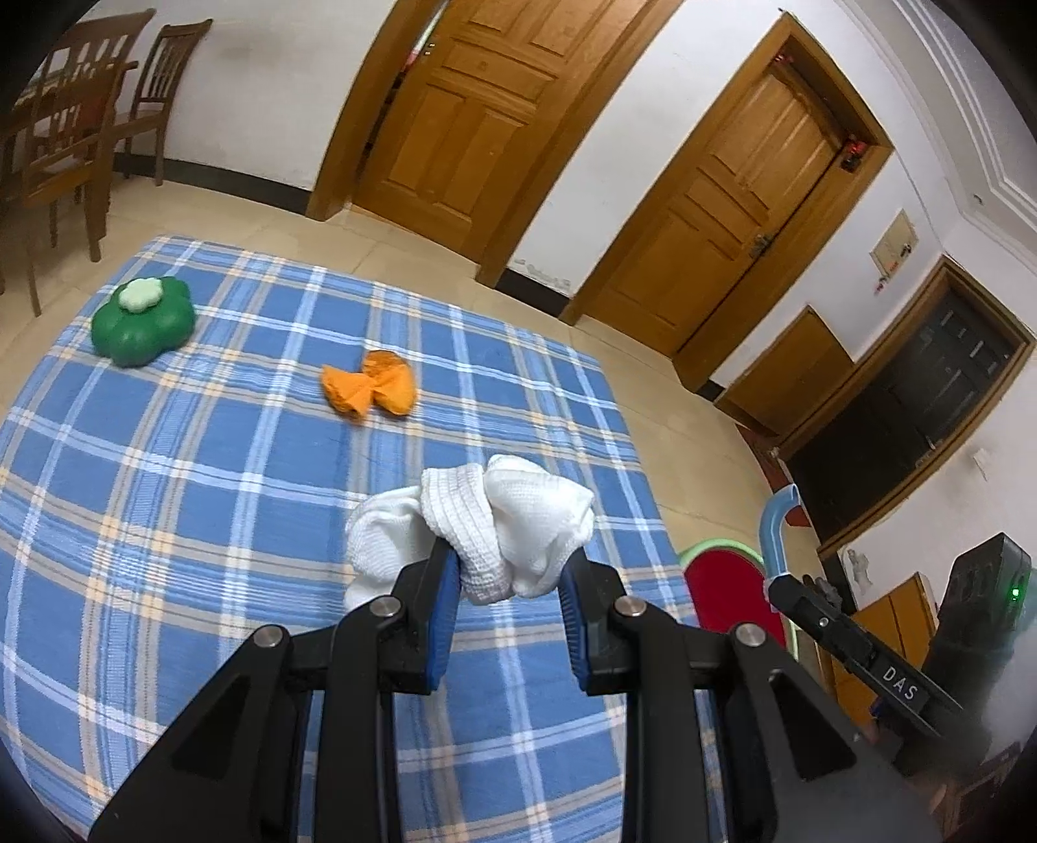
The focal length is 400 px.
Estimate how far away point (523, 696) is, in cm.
19.1
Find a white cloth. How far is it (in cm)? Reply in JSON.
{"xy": [512, 522], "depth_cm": 10.3}
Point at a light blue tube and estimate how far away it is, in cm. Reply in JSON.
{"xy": [783, 502], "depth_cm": 18.7}
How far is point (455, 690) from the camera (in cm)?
17.7
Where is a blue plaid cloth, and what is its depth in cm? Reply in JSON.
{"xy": [178, 502], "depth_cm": 16.1}
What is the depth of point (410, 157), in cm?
157.6
